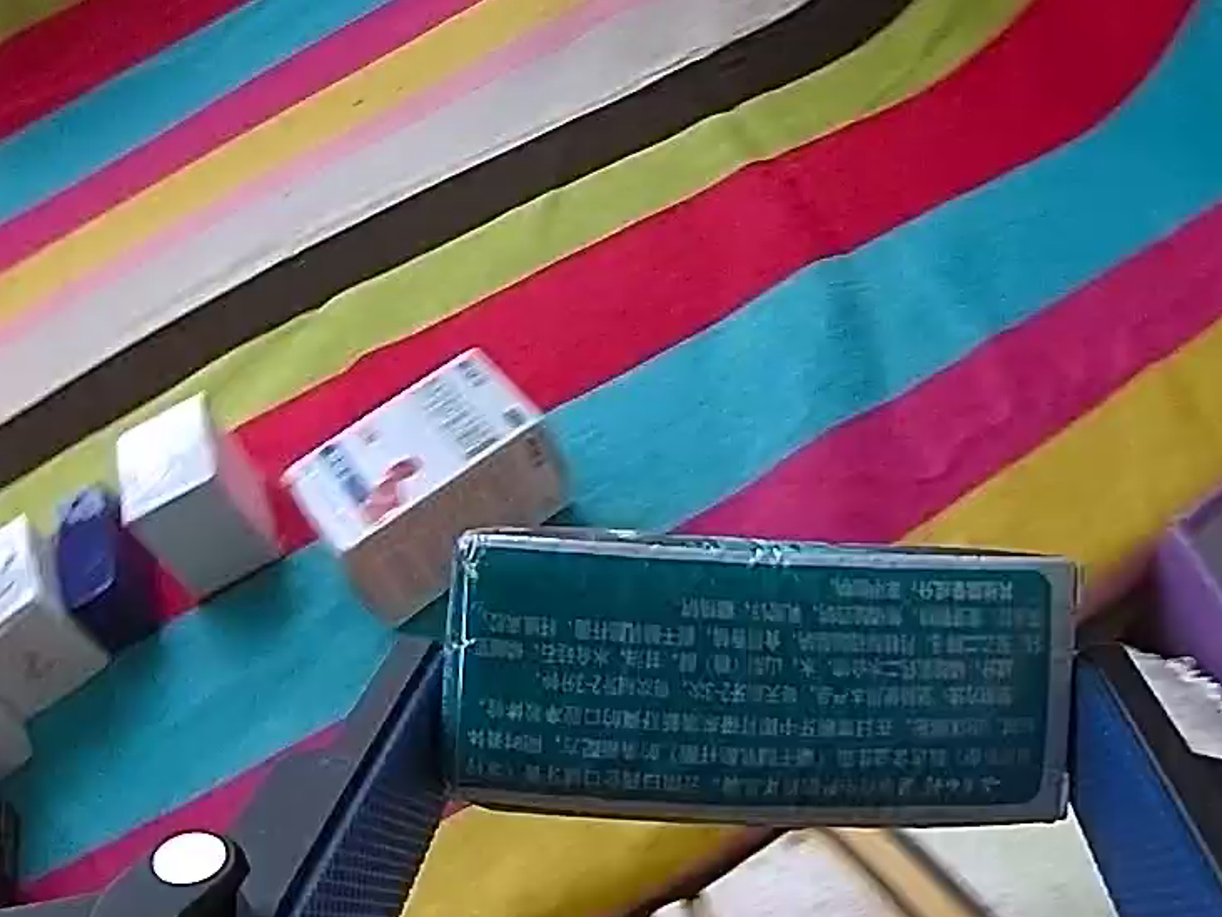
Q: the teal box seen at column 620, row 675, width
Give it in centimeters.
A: 3.0
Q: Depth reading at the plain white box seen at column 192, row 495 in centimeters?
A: 26.5
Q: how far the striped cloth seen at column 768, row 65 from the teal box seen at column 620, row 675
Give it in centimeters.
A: 39.0
